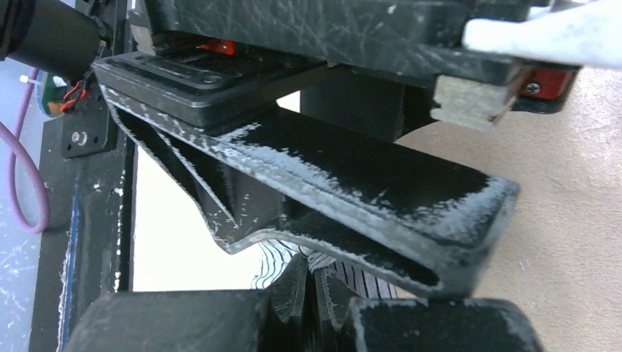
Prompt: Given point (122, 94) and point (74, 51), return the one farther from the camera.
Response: Point (74, 51).

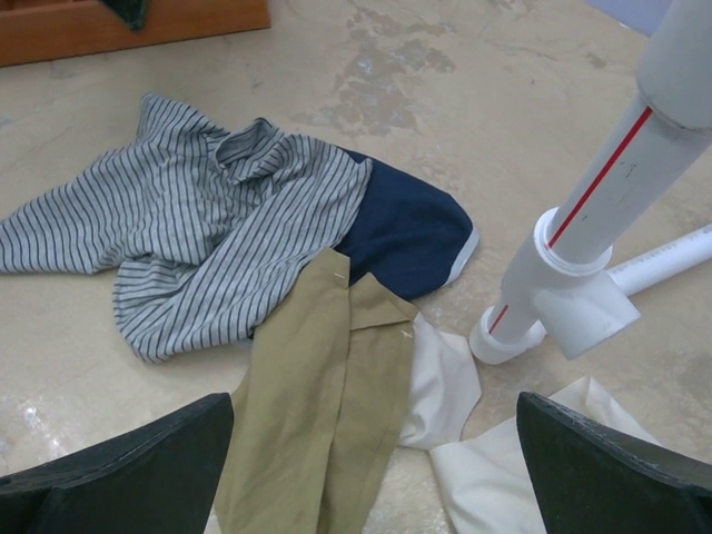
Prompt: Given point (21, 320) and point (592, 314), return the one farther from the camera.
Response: Point (21, 320).

